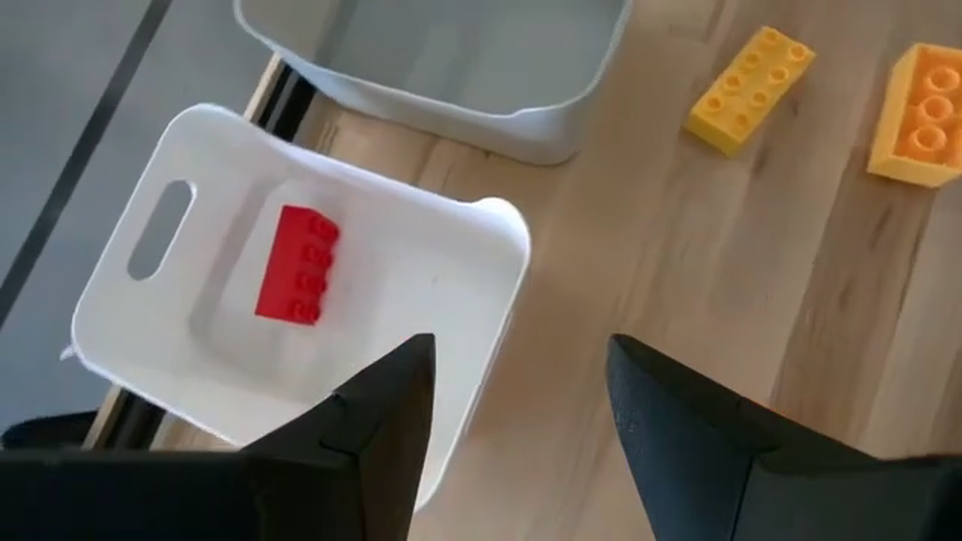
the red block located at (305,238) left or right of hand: Left
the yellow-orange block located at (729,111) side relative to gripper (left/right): Right
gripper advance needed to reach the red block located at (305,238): 0.163 m
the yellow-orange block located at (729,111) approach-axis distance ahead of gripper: 0.173 m
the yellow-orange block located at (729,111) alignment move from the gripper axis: Right by 0.118 m, then up by 0.049 m
